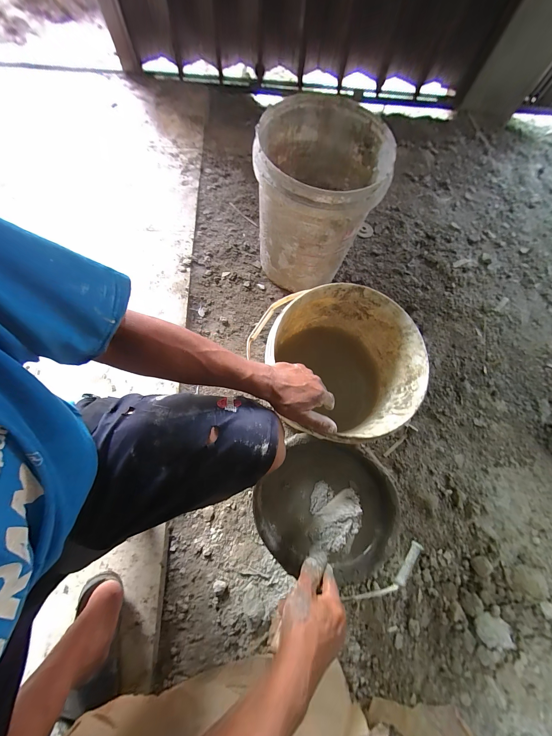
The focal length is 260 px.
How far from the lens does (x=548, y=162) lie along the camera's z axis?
114.9 centimetres

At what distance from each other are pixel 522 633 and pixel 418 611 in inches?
9.93

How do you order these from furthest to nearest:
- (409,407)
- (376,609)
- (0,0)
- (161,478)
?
(0,0), (376,609), (409,407), (161,478)

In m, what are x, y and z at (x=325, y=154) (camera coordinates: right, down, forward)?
(0.136, -0.580, 0.697)

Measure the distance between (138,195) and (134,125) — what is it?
287 mm

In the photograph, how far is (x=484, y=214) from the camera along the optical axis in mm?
1018

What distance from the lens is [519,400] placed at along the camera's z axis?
0.795 meters

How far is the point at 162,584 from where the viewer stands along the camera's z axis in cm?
61.5

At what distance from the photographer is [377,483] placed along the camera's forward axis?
1.718 ft

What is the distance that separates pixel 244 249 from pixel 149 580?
96.3 cm

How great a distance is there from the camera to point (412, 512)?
0.690 metres

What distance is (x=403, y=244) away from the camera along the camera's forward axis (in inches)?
37.68

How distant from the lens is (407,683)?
22.70 inches

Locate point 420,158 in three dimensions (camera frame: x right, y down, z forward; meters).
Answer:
(0.601, -0.870, 1.063)

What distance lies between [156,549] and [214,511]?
0.151 m

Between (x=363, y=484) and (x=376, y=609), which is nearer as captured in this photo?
(x=363, y=484)

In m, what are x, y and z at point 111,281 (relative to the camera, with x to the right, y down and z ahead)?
(-0.165, -0.087, 0.257)

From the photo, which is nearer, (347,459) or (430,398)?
(347,459)

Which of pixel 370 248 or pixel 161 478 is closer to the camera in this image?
pixel 161 478

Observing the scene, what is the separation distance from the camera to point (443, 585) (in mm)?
639

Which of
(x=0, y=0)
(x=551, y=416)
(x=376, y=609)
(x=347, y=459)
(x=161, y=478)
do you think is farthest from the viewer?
(x=0, y=0)

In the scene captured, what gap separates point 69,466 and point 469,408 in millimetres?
968

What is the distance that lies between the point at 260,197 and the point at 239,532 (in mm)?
833
